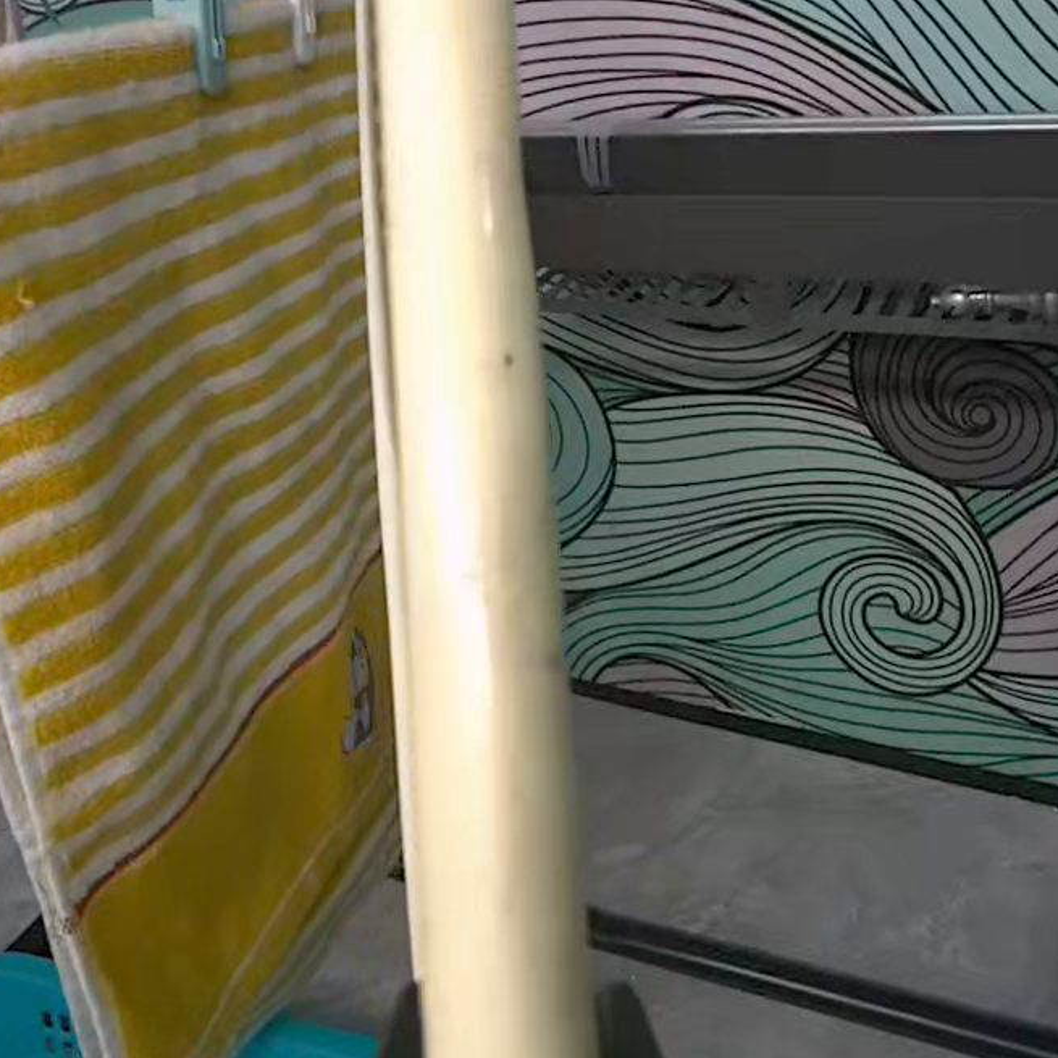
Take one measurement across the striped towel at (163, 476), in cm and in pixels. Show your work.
Actual size ≈ 33.8 cm
Endpoints: (51, 39), (294, 981)
Size in pixels = √((294 − 51)² + (981 − 39)²) = 973 px
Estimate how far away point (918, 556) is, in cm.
70.6
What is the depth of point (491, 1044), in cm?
7.1
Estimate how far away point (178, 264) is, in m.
0.35
